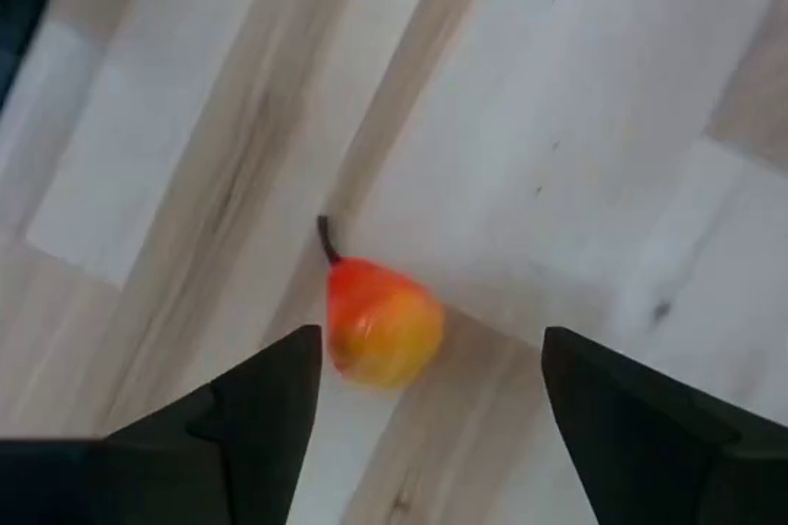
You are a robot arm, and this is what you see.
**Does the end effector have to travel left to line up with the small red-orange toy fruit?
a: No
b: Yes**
b

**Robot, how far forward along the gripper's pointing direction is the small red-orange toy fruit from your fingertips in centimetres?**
1.2cm

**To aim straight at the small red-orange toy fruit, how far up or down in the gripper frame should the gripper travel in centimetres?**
up 0.3cm

